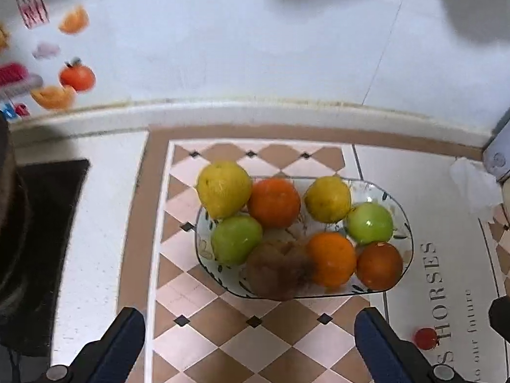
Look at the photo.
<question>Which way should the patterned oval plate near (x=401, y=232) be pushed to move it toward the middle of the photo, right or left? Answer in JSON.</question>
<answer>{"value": "left"}</answer>
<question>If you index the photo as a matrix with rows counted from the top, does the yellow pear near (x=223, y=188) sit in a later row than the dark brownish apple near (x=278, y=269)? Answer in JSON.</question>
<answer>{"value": "no"}</answer>
